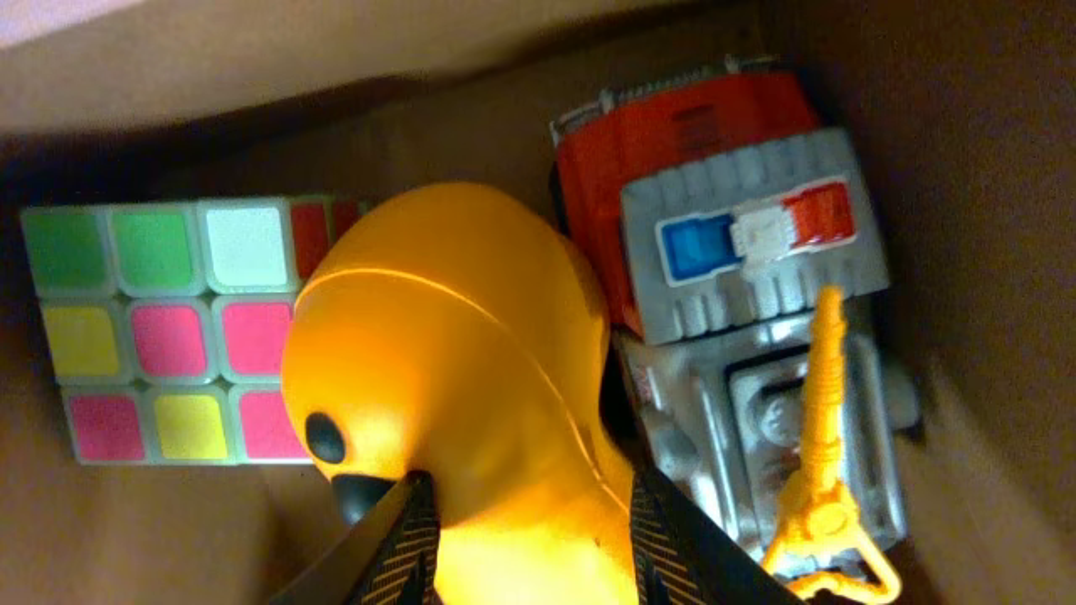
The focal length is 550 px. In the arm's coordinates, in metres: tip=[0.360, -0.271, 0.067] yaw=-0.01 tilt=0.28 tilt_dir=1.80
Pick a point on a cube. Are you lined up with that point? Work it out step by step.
Cube: at (64, 237)
Going straight down, the gripper lands at: (534, 496)
Gap right in the image ≈ -0.096 m
Gap up in the image ≈ 0.044 m
Image right, in the arm's axes = (cos(yaw), sin(yaw)) = (cos(-0.01), sin(-0.01)) = (1.000, -0.010)
Image up, in the arm's axes = (-sin(yaw), cos(yaw)) = (0.010, 1.000)
Move = gap right * image right + gap up * image up = -0.096 * (1.000, -0.010) + 0.044 * (0.010, 1.000) = (-0.096, 0.045) m
New position = tip + move = (0.360, -0.271) + (-0.096, 0.045) = (0.264, -0.226) m
Length of the move = sqrt((-0.096)^2 + 0.045^2) = 0.106 m
Lined up (within 0.02 m)? 0.106 >= 0.02, so no
